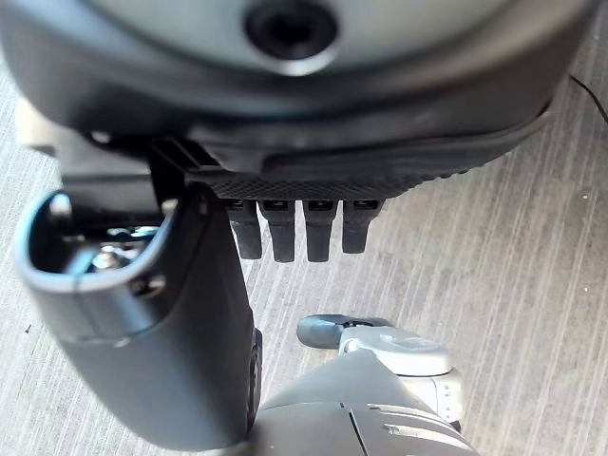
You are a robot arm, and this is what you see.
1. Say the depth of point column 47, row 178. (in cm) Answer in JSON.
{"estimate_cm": 81.7}
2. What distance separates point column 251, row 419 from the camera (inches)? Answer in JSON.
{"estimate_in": 4.7}
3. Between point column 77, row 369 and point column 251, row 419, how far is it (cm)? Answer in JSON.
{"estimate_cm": 8.1}
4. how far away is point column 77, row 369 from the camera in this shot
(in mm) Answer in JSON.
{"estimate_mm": 61}
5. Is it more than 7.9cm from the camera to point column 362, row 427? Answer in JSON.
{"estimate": true}
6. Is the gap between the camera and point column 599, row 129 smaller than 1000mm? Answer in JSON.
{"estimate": true}
